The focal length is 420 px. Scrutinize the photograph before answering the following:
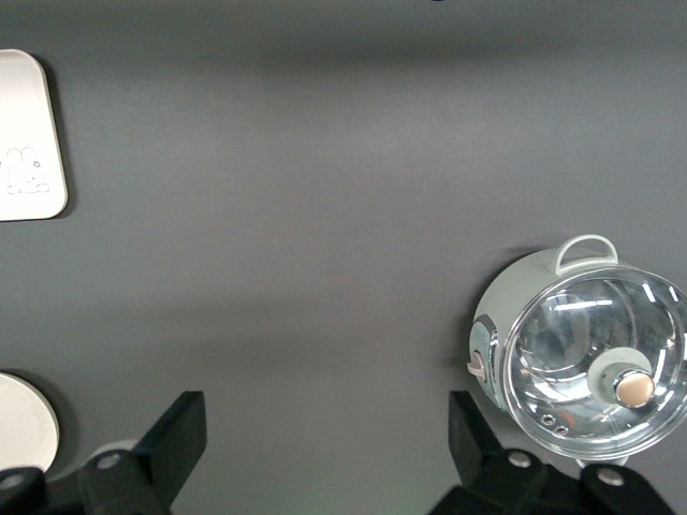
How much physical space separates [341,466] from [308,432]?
0.08 metres

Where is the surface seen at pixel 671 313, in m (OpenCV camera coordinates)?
(0.405, 0.068, 0.512)

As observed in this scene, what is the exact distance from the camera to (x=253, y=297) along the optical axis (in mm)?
614

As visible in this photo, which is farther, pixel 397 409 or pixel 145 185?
pixel 397 409

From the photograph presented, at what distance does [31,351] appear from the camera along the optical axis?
63.1 cm

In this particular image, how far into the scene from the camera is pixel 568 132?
56.7 cm

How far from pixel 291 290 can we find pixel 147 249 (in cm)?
21.7

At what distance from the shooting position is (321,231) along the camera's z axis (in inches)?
23.43

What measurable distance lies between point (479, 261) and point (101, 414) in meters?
0.63

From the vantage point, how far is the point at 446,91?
0.56 m

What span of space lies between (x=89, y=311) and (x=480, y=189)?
0.60 meters

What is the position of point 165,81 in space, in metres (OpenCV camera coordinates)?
(-0.244, -0.241, 0.557)

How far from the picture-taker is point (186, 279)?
60.9cm

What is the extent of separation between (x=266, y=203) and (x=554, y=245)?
0.42 metres

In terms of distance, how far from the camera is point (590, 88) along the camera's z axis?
556 millimetres

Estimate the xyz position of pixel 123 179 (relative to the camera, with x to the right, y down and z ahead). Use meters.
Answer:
(-0.313, -0.112, 0.582)

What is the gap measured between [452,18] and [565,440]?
55.1 cm

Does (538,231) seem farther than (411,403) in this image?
No

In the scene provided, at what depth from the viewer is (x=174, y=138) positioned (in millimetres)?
571

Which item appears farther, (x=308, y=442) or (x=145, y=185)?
(x=308, y=442)

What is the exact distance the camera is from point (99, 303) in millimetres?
616
